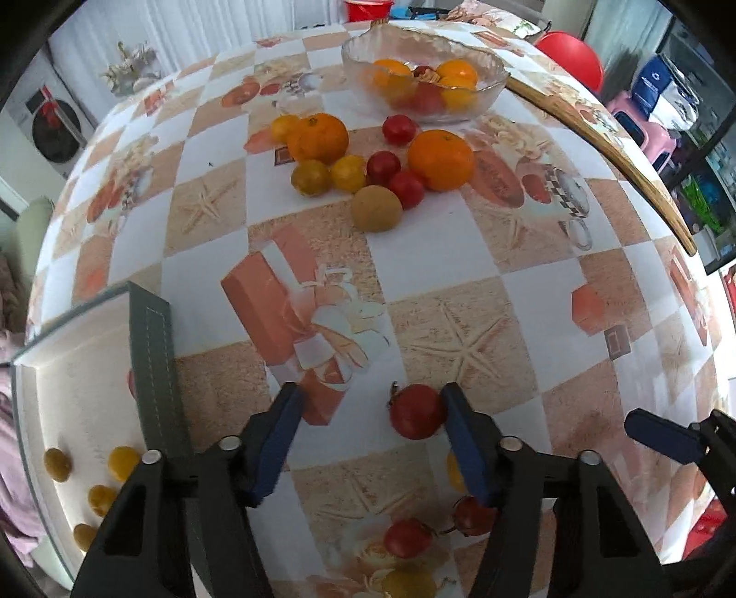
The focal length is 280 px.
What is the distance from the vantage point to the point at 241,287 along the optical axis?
137mm

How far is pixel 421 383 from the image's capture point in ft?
0.409

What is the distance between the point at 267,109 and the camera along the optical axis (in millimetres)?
182

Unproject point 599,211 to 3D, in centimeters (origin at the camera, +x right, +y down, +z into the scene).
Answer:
(17.7, -7.9, 15.6)

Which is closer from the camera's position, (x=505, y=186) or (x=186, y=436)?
(x=186, y=436)

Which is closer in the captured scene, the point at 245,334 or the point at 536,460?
the point at 536,460

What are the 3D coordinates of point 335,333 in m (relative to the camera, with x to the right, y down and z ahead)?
(-0.016, 0.009, 0.131)

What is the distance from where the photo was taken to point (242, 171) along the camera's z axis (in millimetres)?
160

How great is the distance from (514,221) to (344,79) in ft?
0.657

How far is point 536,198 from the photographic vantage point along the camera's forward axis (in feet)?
0.509

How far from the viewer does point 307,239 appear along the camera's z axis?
145 millimetres

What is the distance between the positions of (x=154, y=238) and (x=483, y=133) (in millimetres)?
251

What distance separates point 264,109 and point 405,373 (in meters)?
0.234

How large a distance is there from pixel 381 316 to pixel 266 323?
0.056 metres

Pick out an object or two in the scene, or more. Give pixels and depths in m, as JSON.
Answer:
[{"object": "red tomato", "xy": [417, 412], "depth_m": 0.107}]

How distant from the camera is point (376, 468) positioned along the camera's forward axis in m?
0.114

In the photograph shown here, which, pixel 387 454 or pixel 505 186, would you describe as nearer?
pixel 387 454

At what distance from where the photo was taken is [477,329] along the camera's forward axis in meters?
0.131
